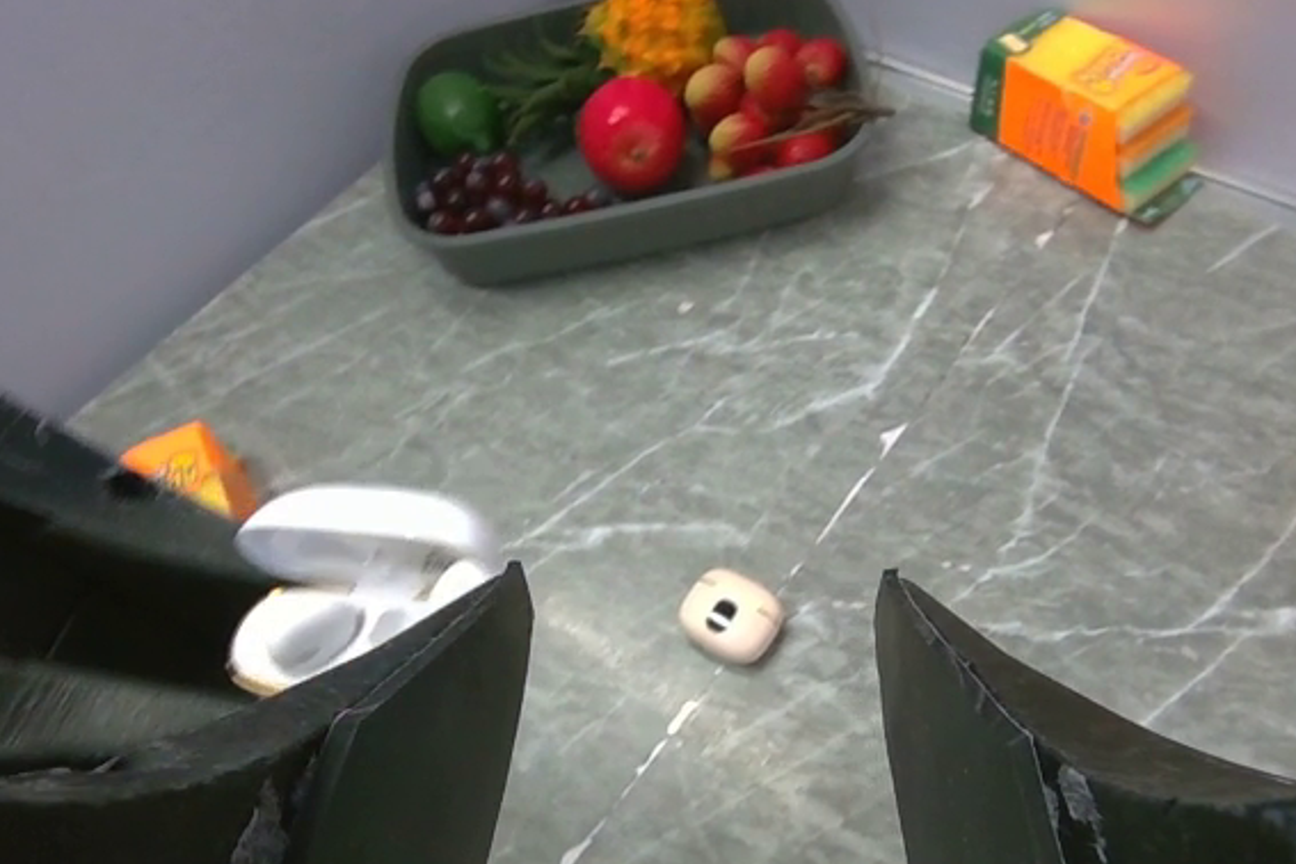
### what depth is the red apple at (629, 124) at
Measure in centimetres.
About 63.2 centimetres from the camera.

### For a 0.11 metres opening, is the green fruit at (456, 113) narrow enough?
Yes.

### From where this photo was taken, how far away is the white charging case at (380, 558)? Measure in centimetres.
Depth: 17.7 centimetres.

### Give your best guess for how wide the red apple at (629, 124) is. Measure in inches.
Just about 3.1 inches.

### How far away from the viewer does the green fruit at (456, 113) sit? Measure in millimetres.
Looks like 682 millimetres.

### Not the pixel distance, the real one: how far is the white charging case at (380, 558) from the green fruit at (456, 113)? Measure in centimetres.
I get 60.4 centimetres.

